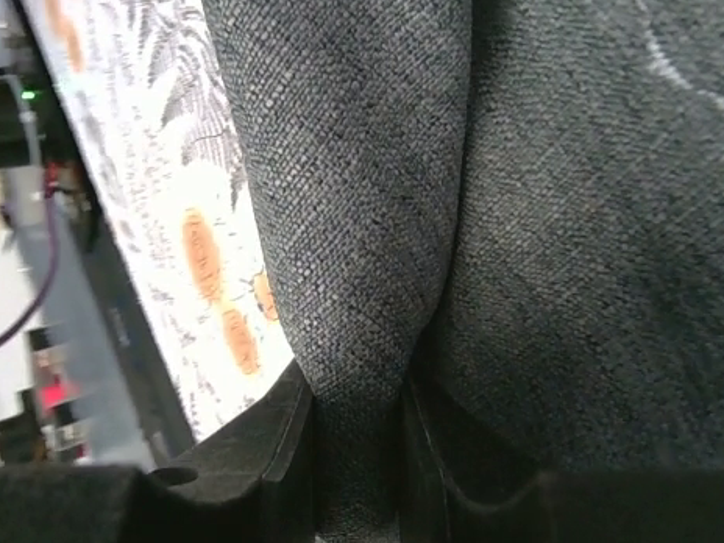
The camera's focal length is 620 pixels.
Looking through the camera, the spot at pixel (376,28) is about 97 mm away.
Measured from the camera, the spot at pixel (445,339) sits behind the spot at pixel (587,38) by 43 mm.
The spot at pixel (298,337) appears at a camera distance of 116 mm.
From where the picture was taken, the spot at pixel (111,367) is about 480 mm away.
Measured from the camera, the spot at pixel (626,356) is 101 mm away.
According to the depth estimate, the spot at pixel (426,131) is 105 mm from the camera.
